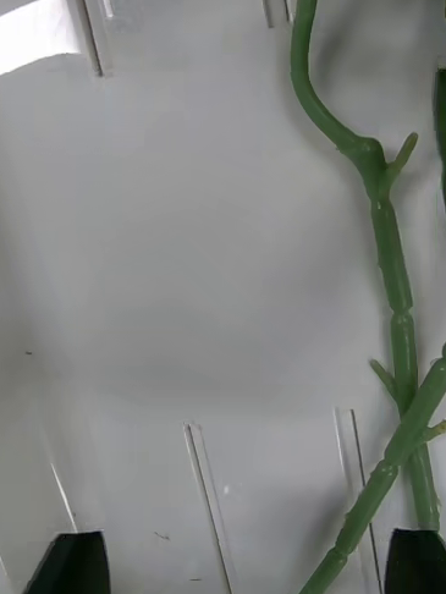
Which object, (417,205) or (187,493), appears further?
(187,493)

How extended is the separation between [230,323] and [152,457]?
0.196ft

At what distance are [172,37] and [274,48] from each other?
2.9 cm

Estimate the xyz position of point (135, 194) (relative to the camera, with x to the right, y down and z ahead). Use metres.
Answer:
(-0.027, -0.032, 0.150)

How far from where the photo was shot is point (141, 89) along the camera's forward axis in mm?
142

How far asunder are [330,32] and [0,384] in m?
0.158

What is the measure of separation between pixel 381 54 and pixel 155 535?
178 mm

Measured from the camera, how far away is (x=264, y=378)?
15.5 centimetres

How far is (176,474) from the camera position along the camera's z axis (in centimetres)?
17.1

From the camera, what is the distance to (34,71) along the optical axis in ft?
0.487

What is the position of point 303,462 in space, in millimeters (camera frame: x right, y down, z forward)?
(27, 56, 159)

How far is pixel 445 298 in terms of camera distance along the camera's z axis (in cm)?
13.9

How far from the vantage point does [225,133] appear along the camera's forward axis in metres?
0.140

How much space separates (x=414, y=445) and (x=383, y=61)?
112 millimetres

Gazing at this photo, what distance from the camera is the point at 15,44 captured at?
0.148 metres

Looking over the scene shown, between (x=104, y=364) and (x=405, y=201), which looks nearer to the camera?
(x=405, y=201)

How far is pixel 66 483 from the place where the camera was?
18.3 cm

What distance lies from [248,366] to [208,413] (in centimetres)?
2.3

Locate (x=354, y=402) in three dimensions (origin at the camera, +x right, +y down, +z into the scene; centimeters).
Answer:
(4.2, 3.4, 15.0)

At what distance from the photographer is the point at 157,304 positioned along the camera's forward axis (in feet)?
0.517
